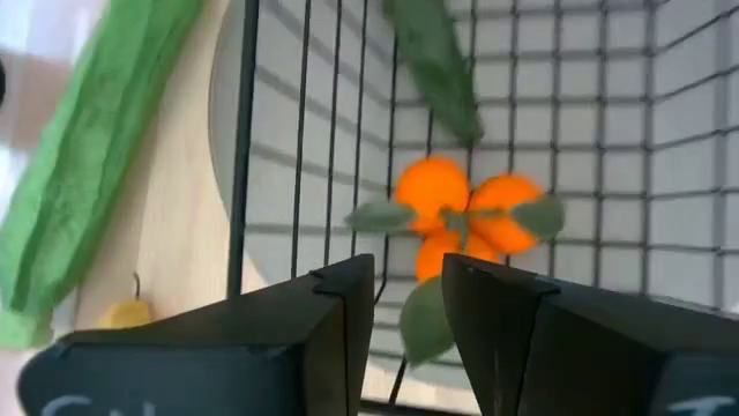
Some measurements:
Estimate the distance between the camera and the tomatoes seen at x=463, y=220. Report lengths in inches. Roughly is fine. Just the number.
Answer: 10
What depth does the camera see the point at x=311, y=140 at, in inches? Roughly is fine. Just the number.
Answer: 12
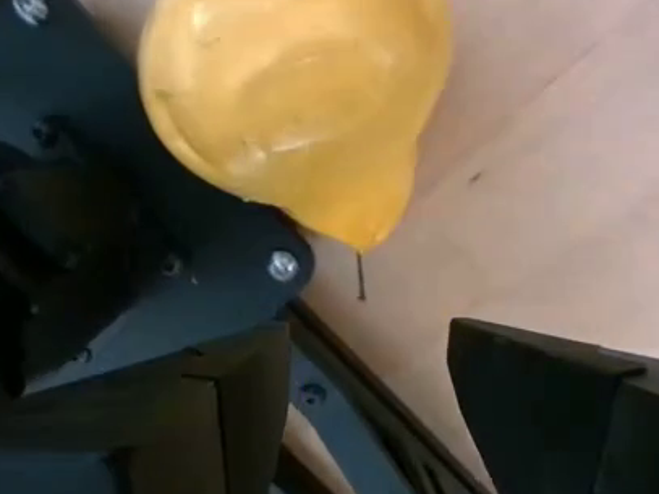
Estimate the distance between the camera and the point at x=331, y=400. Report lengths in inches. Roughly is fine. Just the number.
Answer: 7
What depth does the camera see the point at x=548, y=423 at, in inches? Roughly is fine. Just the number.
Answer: 3
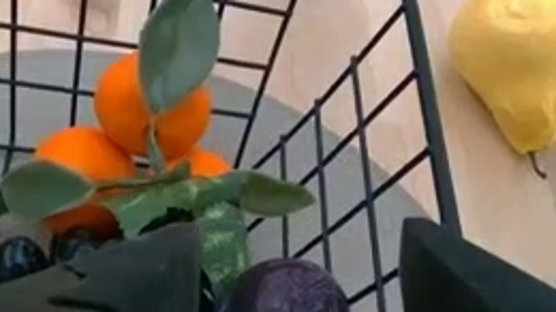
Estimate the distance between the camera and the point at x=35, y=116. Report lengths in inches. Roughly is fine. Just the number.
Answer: 12
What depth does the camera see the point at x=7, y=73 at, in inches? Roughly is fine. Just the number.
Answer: 13
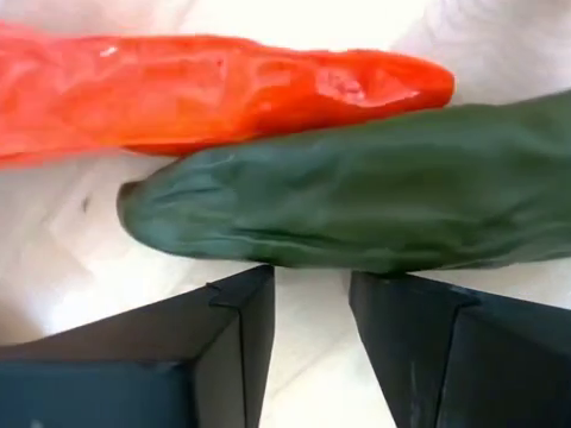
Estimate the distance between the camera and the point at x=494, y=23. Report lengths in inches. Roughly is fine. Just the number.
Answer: 4
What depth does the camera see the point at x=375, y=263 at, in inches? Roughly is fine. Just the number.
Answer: 4
